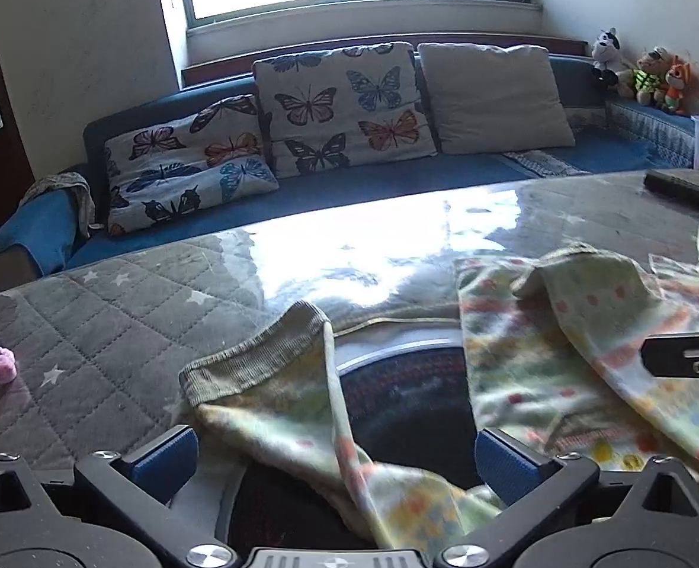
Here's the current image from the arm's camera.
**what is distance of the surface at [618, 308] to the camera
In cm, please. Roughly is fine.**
26 centimetres or so.

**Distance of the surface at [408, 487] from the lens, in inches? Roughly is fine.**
Around 6 inches.

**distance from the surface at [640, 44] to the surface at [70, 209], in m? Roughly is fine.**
Looks like 2.52 metres.

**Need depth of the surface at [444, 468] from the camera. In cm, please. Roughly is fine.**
Somewhere near 20 centimetres.

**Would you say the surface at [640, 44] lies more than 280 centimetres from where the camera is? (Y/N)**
N.

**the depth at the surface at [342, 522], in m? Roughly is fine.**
It's roughly 0.18 metres from the lens.

